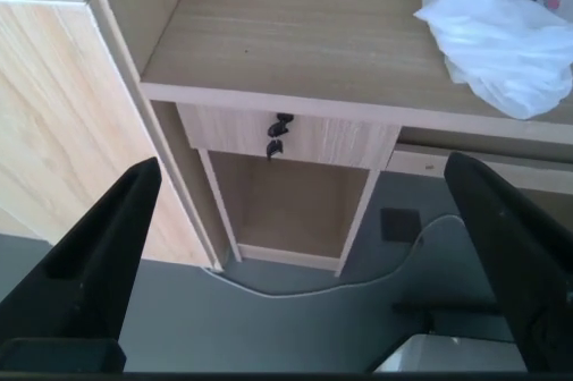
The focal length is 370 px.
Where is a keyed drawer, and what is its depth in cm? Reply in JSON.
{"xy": [326, 141], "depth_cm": 48.8}
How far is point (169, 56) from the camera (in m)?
0.46
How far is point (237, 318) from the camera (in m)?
0.95
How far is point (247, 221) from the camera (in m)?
0.96
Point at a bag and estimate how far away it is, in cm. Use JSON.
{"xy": [510, 45], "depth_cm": 34.8}
